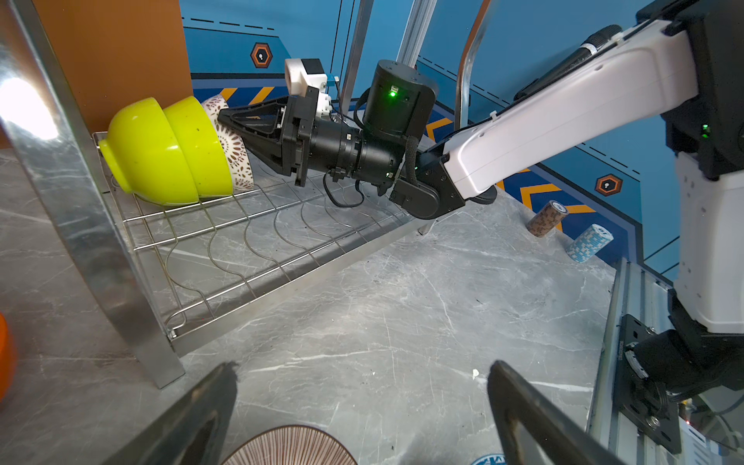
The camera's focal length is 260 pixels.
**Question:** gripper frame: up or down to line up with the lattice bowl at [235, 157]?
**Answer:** up

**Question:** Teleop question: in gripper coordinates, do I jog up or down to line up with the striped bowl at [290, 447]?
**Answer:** down

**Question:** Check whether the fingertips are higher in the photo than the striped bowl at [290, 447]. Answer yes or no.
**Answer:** yes

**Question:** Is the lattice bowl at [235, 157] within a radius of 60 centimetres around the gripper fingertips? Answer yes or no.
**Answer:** yes

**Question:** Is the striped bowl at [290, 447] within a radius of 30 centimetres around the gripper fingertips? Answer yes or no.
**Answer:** yes

